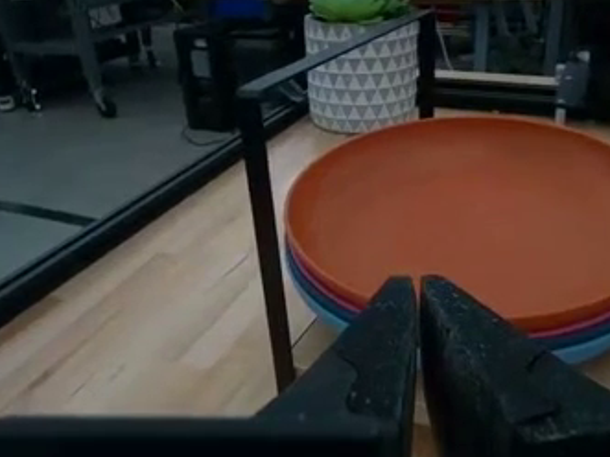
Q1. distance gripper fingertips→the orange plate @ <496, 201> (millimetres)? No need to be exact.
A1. 239 millimeters

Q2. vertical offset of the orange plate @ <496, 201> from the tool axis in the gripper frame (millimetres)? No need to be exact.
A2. down by 59 millimeters

